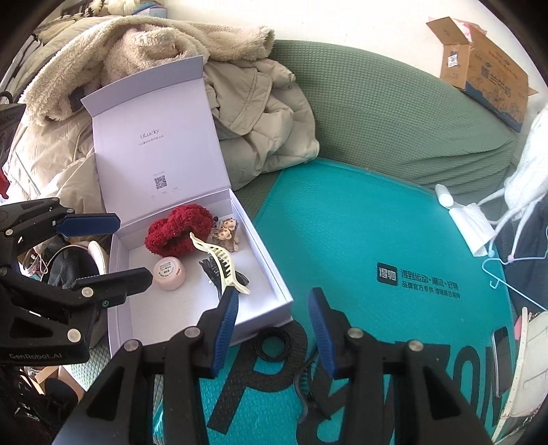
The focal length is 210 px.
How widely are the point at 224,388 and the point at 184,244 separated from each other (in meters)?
0.20

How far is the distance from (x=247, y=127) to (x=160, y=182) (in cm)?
21.4

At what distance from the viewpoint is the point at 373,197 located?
0.42 meters

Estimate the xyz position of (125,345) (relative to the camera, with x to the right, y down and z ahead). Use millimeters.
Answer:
(-59, 44, 61)

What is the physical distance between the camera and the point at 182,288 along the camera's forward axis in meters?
0.28

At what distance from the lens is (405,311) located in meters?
0.25

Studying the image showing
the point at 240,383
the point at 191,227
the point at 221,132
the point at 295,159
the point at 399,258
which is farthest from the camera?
the point at 295,159

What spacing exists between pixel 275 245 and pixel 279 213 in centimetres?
7.4

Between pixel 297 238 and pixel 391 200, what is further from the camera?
pixel 391 200

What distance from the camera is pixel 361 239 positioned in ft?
1.13

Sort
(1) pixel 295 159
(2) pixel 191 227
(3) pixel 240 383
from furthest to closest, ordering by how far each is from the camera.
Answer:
(1) pixel 295 159
(2) pixel 191 227
(3) pixel 240 383

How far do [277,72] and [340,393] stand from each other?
1.926ft

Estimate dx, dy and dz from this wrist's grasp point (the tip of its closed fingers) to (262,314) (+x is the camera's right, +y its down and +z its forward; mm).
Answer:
(-11, 40, 71)

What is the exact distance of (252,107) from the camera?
41.2cm

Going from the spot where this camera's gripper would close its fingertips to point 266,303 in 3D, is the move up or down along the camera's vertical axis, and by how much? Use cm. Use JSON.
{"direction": "down", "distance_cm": 5.0}

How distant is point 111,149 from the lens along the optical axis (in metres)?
0.26

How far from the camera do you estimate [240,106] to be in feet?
1.33

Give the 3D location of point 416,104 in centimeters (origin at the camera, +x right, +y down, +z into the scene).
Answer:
(36.4, -33.3, 35.7)

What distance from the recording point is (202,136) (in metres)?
0.31

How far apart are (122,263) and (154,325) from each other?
0.12 m

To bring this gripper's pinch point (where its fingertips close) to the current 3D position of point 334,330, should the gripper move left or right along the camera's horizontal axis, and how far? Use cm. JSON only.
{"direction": "right", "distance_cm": 2.5}

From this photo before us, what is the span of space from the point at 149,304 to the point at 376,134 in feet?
2.04

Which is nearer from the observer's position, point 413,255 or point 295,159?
point 413,255

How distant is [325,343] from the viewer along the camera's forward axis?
78 millimetres

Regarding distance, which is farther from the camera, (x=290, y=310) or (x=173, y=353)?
(x=290, y=310)

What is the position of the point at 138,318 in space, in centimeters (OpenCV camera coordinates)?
(-19.2, 11.8, 24.2)

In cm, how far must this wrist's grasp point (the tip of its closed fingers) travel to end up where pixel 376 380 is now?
8.6
